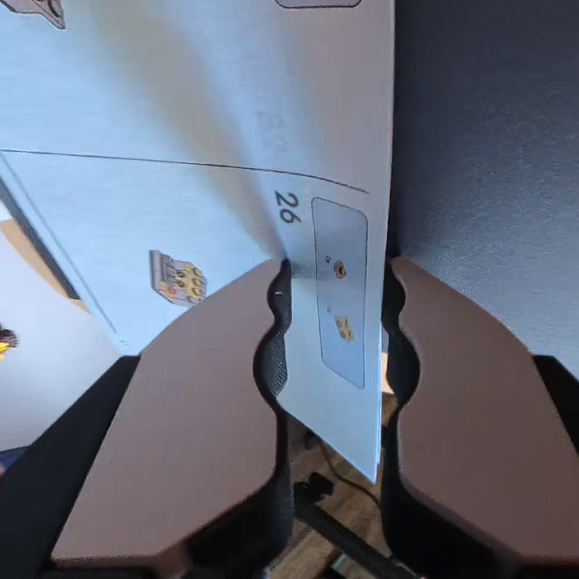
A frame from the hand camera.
the spot at <484, 183> depth	10 centimeters
depth order the spot at <313, 6> vs the spot at <44, 174> - farther	the spot at <44, 174>
which nearer the spot at <437, 67> or the spot at <62, 571>	the spot at <62, 571>
